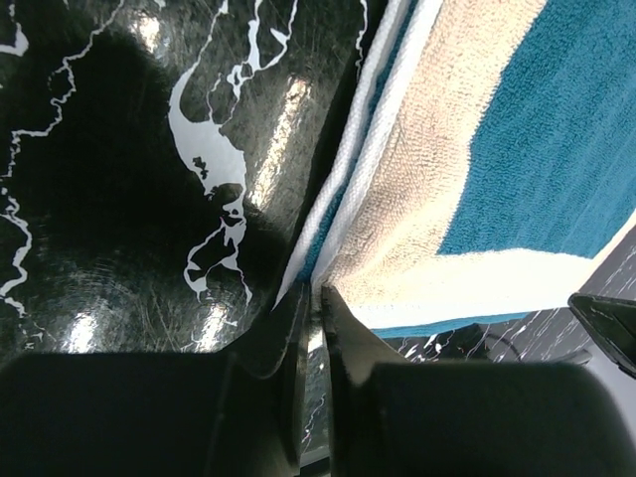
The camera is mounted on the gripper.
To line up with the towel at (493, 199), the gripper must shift right.
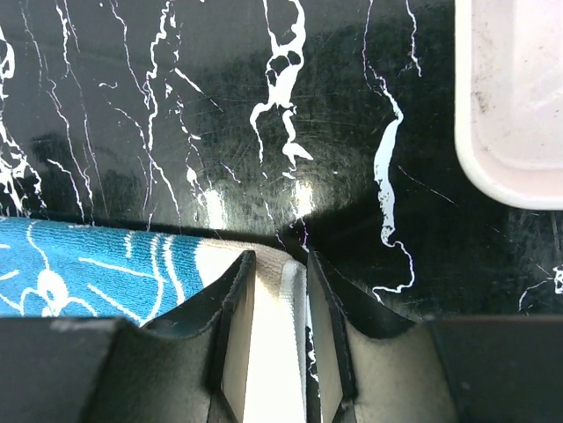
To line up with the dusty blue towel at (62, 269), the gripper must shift left.
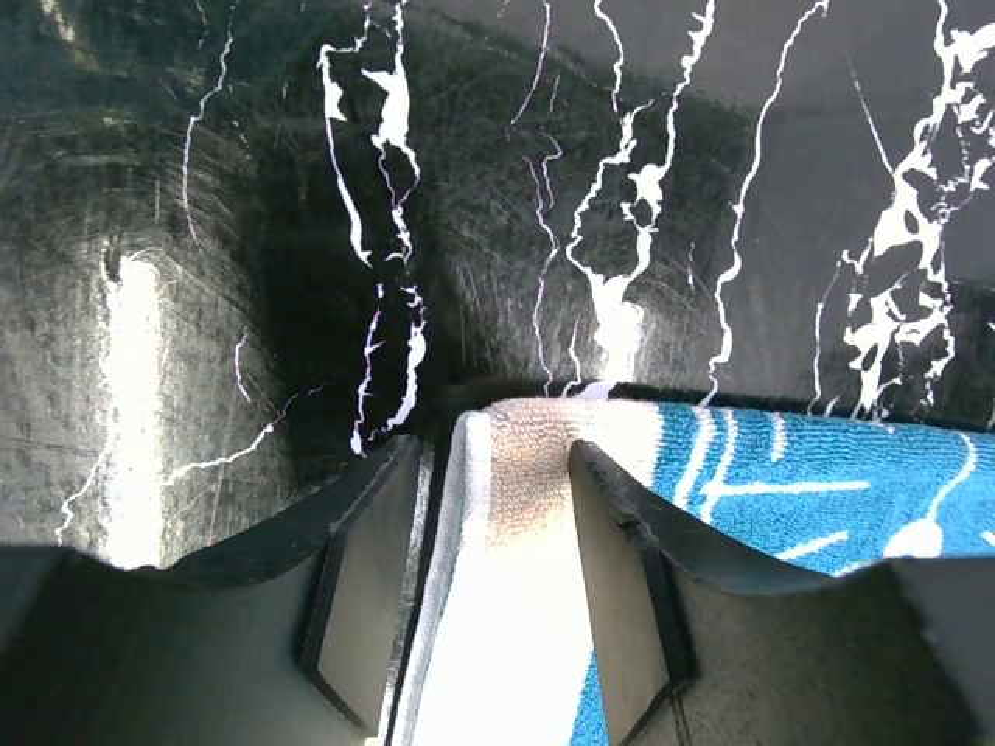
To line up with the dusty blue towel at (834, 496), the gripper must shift right.
